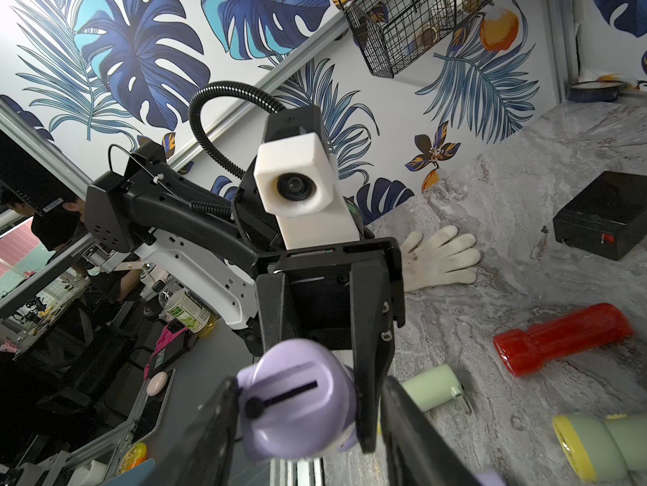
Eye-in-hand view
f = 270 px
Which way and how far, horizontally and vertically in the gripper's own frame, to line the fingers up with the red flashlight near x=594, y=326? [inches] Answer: In the gripper's own frame, pointing the fingers straight at the red flashlight near x=594, y=326 calls for a shift of 11.9 in right and 4.8 in down.
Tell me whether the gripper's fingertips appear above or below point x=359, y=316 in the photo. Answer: In the photo, the gripper's fingertips are below point x=359, y=316.
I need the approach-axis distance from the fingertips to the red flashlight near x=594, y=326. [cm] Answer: The red flashlight near x=594, y=326 lies ahead of the gripper tips, along the gripper axis, by 16.1 cm.
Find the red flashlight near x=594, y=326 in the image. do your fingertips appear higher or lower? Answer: The fingertips are lower in the image.
